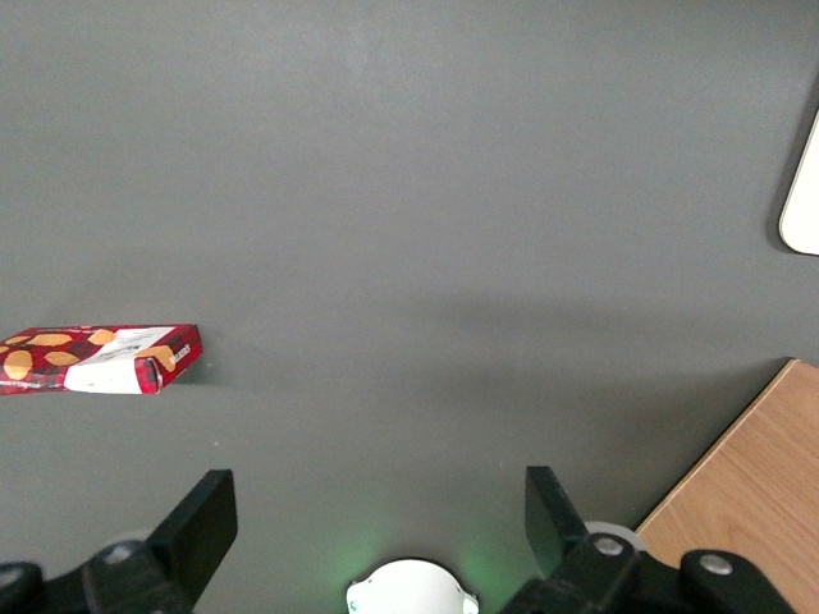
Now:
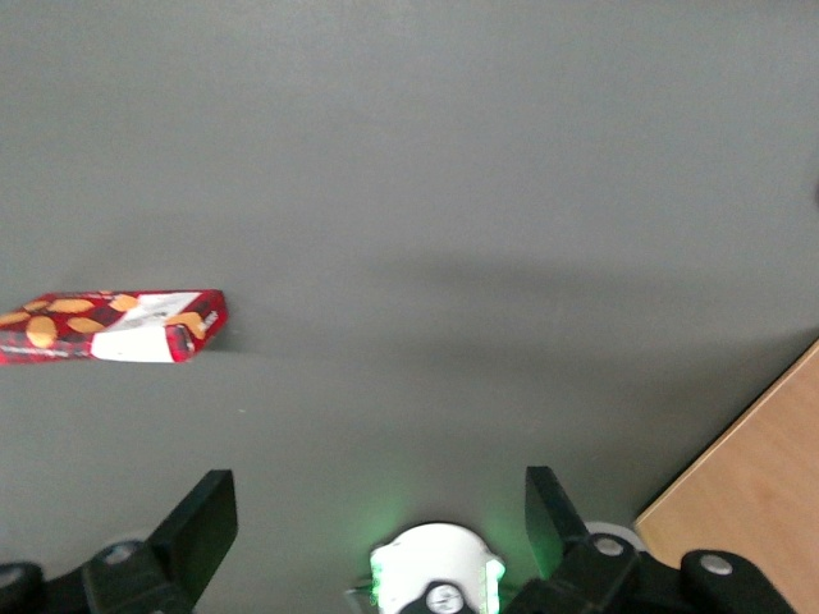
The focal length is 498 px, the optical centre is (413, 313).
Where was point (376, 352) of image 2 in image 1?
[346, 385]
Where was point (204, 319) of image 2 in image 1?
[175, 352]
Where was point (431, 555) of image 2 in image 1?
[406, 593]
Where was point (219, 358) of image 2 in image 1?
[191, 391]
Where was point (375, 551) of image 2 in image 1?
[350, 588]
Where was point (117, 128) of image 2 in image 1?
[99, 173]
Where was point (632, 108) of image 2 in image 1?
[582, 149]
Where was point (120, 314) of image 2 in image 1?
[97, 347]
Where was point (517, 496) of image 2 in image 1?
[491, 532]
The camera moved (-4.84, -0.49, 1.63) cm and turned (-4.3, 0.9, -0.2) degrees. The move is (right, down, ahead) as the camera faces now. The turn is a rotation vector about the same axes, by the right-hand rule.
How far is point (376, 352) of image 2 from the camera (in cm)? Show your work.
Match in image 1: (346, 385)
Lens distortion: small
With the camera's turn undone = (346, 385) rotated by (4.3, -0.9, 0.2) degrees = (338, 347)
Shift in x = 338 - 376 = -38 px
Pixels from centre = 338 - 413 = -75 px
Depth = (focal length * move right - pixels from centre * move ahead) / shift = (498 * (-4.84) - (-75) * 1.63) / (-38) = (-2410.32 - (-122.25)) / (-38) = -2288.07 / (-38) = 60.2 cm
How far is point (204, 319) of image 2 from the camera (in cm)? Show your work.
Match in image 1: (175, 352)
Lens distortion: small
With the camera's turn undone = (175, 352) rotated by (4.3, -0.9, 0.2) degrees = (166, 314)
Shift in x = 166 - 204 = -38 px
Pixels from centre = 166 - 413 = -247 px
Depth = (focal length * move right - pixels from centre * move ahead) / shift = (498 * (-4.84) - (-247) * 1.63) / (-38) = (-2410.32 - (-402.61)) / (-38) = -2007.71 / (-38) = 52.8 cm
